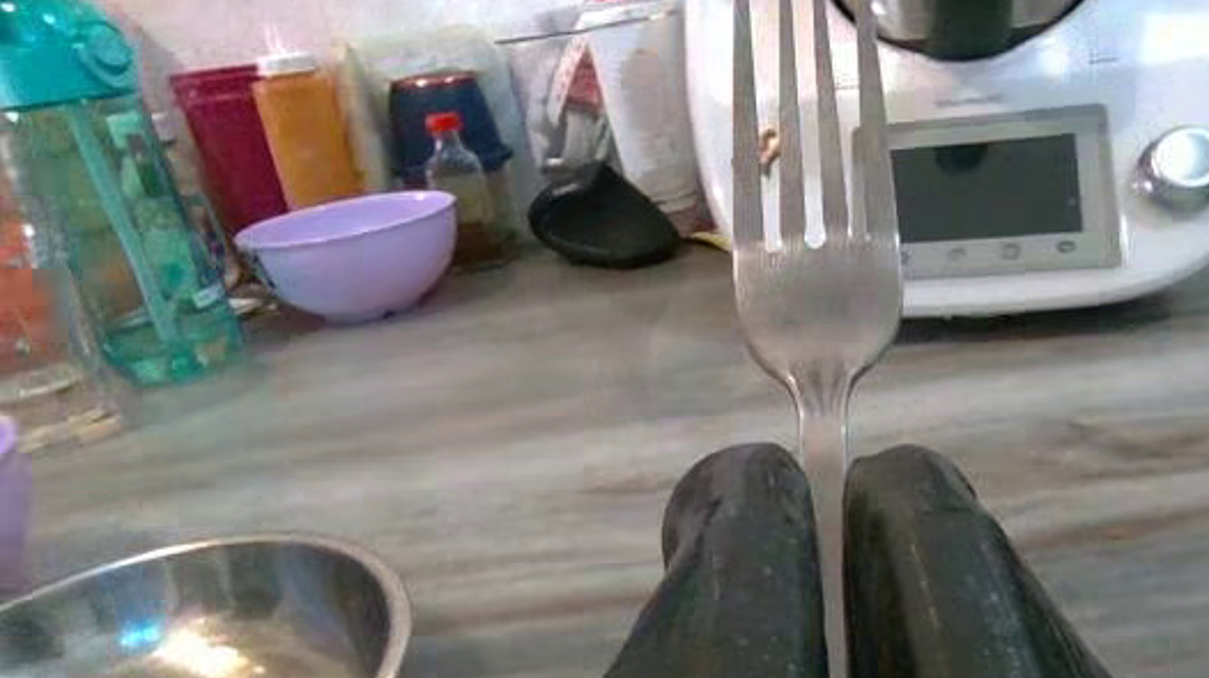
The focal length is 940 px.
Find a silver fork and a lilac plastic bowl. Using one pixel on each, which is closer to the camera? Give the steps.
Silver fork: pixel (814, 304), depth ≈ 12.6 cm
Lilac plastic bowl: pixel (355, 258), depth ≈ 56.3 cm
Comparison: 12.6 < 56.3
Answer: silver fork
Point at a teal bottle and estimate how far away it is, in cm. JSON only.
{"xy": [70, 106], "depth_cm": 48.0}
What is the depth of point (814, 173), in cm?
14.3
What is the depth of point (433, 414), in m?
0.440
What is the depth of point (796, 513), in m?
0.082
